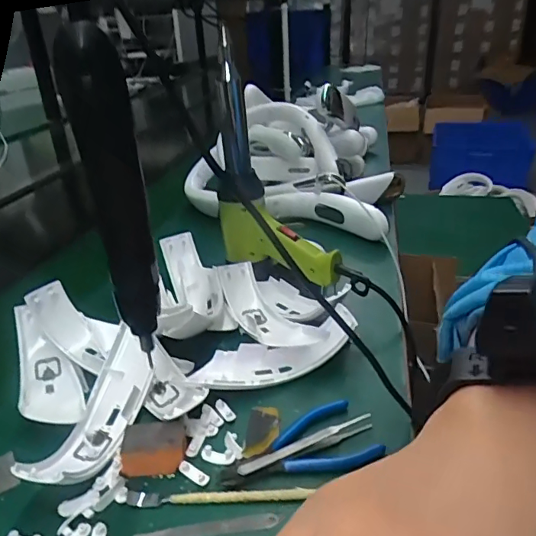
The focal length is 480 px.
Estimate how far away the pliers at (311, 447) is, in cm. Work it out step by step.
Edges: (227, 489), (381, 444)
Physical size parallel to the image plane ≈ 12.6 cm
Size in the image = sqrt((381 - 227)^2 + (489 - 444)^2) = 160 px
Depth = focal length * physical size / size in the image = 480 * 12.6 / 160 = 37.8 cm
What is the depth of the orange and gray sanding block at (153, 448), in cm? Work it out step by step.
Edges: (121, 447), (186, 447)
Physical size parallel to the image plane ≈ 5.1 cm
Size in the image = 186 - 121 = 65 px
Depth = focal length * physical size / size in the image = 480 * 5.1 / 65 = 37.7 cm
